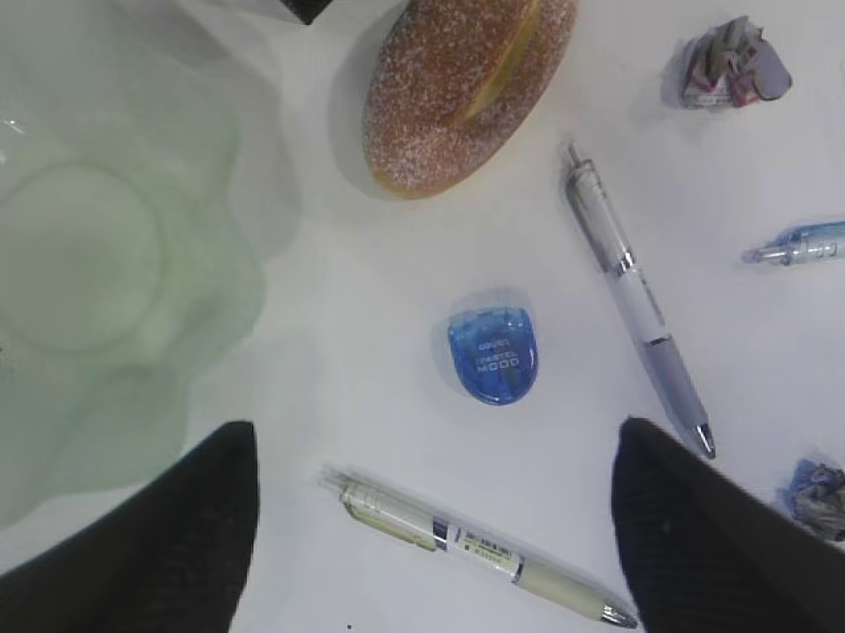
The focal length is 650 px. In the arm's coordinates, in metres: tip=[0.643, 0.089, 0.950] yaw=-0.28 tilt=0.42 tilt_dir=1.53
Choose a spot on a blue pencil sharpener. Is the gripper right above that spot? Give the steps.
Blue pencil sharpener: pixel (493, 355)
Spot straight below the gripper: (468, 385)
Gap right in the picture ≈ 0.011 m
Gap up in the picture ≈ 0.013 m
Picture right, in the arm's axes = (cos(yaw), sin(yaw)) = (cos(-0.28), sin(-0.28)) = (0.961, -0.276)
Picture up, in the arm's axes = (-sin(yaw), cos(yaw)) = (0.276, 0.961)
Move = gap right × picture right + gap up × picture up = 0.011 × (0.961, -0.276) + 0.013 × (0.276, 0.961) = (0.014, 0.009) m
New position = tip + move = (0.643, 0.089) + (0.014, 0.009) = (0.657, 0.098) m
Distance to move = √(0.014² + 0.009²) = 0.017 m
Lined up (within 0.02 m)? 0.017 < 0.02, so yes
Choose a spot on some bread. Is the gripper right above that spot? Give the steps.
Bread: pixel (466, 92)
Spot straight below the gripper: (468, 385)
Gap right in the picture ≈ 0.001 m
Gap up in the picture ≈ 0.112 m
Picture right, in the arm's axes = (cos(yaw), sin(yaw)) = (cos(-0.28), sin(-0.28)) = (0.961, -0.276)
Picture up, in the arm's axes = (-sin(yaw), cos(yaw)) = (0.276, 0.961)
Move = gap right × picture right + gap up × picture up = 0.001 × (0.961, -0.276) + 0.112 × (0.276, 0.961) = (0.032, 0.107) m
New position = tip + move = (0.643, 0.089) + (0.032, 0.107) = (0.675, 0.196) m
Distance to move = √(0.032² + 0.107²) = 0.112 m
Lined up (within 0.02 m)? 0.112 ≥ 0.02, so no
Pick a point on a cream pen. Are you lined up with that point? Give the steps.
Cream pen: pixel (477, 546)
Spot straight below the gripper: (468, 385)
Gap right in the picture ≈ 0.004 m
Gap up in the picture ≈ -0.069 m
Picture right, in the arm's axes = (cos(yaw), sin(yaw)) = (cos(-0.28), sin(-0.28)) = (0.961, -0.276)
Picture up, in the arm's axes = (-sin(yaw), cos(yaw)) = (0.276, 0.961)
Move = gap right × picture right + gap up × picture up = 0.004 × (0.961, -0.276) + (-0.069) × (0.276, 0.961) = (-0.015, -0.067) m
New position = tip + move = (0.643, 0.089) + (-0.015, -0.067) = (0.628, 0.022) m
Distance to move = √((-0.015)² + (-0.067)²) = 0.069 m
Lined up (within 0.02 m)? 0.069 ≥ 0.02, so no
